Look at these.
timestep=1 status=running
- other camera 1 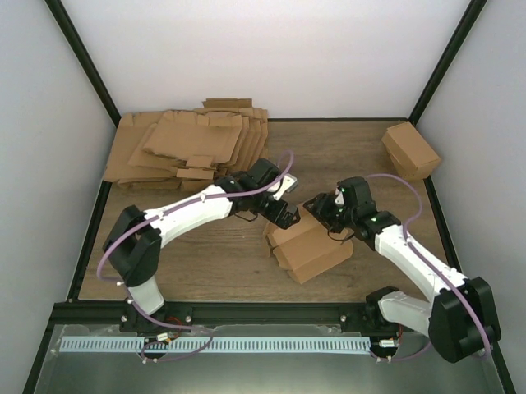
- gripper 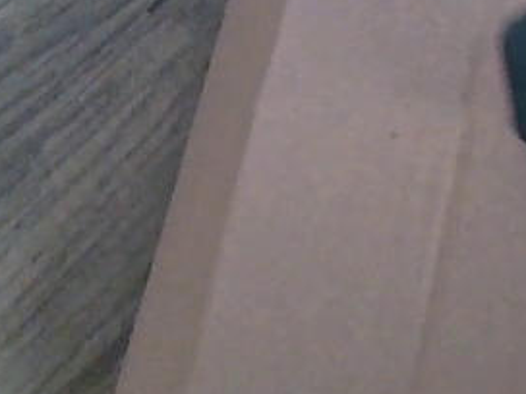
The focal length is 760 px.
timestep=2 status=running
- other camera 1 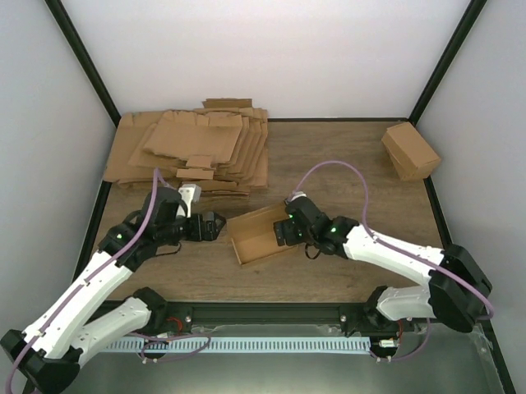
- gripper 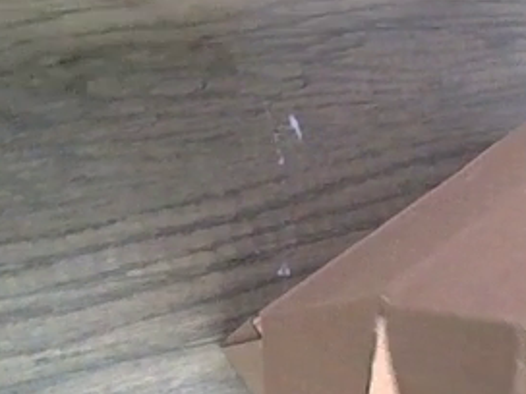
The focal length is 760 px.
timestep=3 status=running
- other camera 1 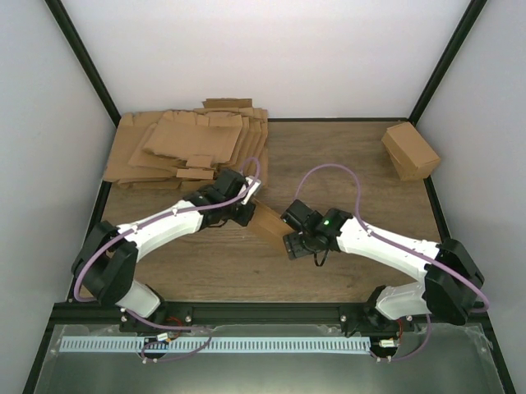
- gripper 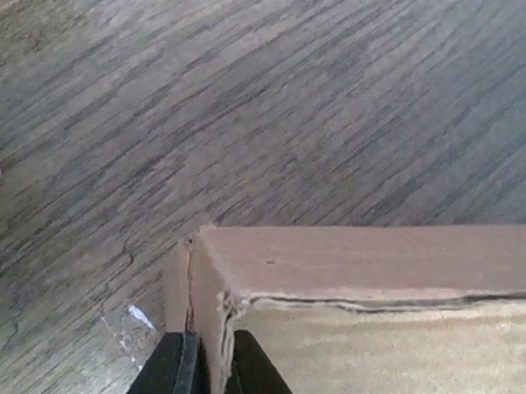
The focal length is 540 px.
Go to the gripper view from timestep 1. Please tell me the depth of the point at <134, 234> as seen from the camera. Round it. approximately 9 inches
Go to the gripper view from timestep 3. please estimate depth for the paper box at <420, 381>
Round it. approximately 7 inches
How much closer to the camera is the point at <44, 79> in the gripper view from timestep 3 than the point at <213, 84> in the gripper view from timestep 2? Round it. 5 inches
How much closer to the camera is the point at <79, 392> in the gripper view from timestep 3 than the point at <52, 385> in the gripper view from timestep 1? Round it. 1 inch
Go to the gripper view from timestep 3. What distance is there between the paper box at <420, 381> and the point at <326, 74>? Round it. approximately 5 inches
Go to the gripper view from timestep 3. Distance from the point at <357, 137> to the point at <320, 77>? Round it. approximately 1 inch
